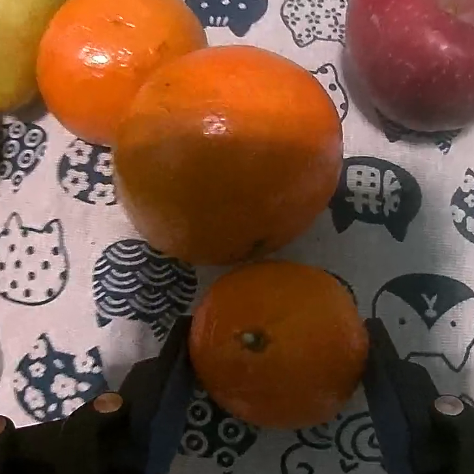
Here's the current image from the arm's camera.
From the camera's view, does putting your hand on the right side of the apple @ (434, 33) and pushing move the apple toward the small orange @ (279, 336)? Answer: yes
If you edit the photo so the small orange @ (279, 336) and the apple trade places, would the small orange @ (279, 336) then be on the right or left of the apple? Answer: right
